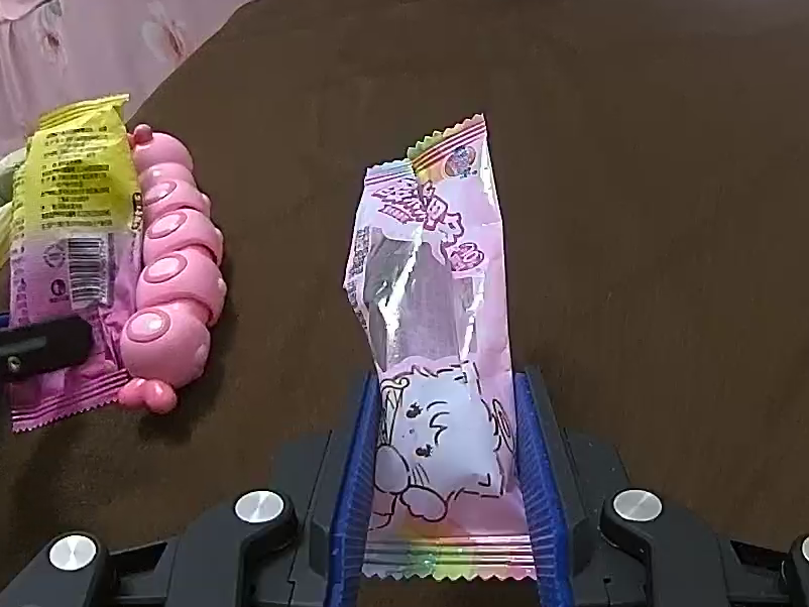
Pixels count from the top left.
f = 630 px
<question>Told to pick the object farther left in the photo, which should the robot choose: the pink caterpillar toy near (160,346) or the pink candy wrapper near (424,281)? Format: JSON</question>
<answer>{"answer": "the pink caterpillar toy"}</answer>
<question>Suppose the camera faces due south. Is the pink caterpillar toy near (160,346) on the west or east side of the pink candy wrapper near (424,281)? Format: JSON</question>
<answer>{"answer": "east"}</answer>
